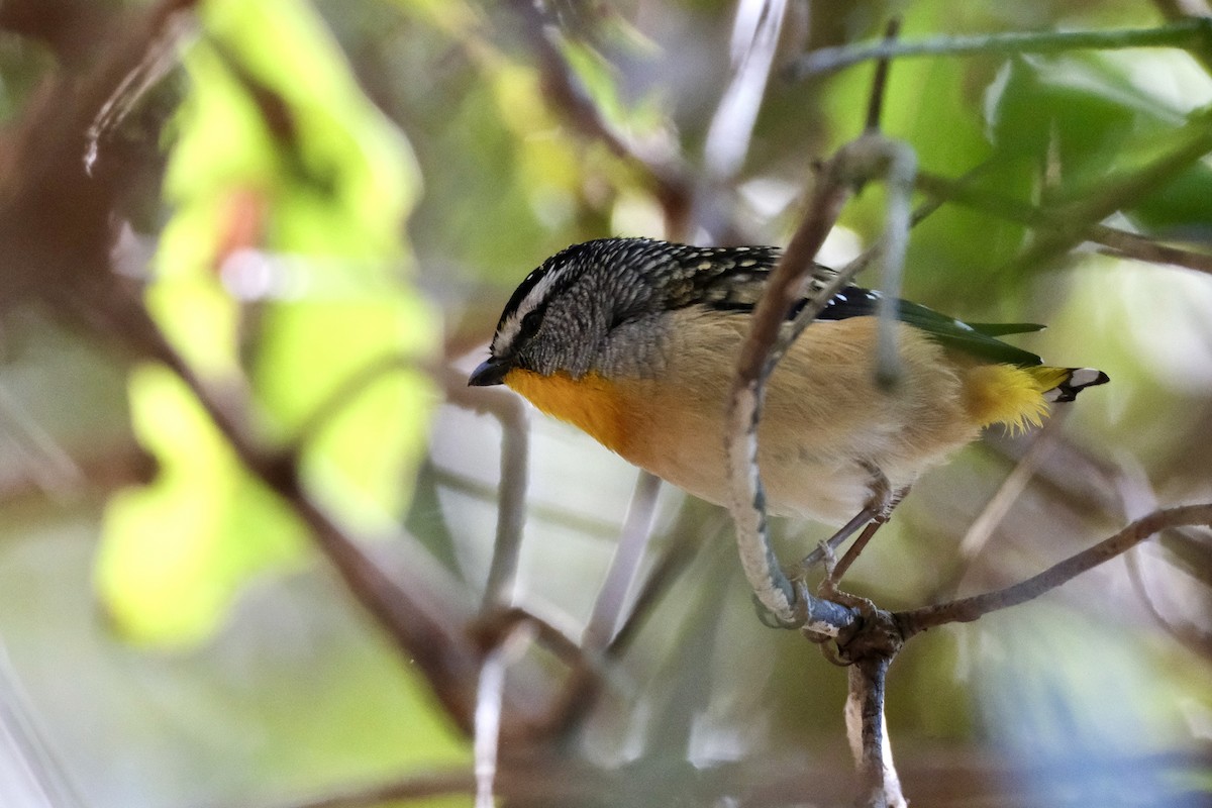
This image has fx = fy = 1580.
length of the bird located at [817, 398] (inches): 4
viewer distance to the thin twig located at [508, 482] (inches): 12
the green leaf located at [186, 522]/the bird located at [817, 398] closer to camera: bird
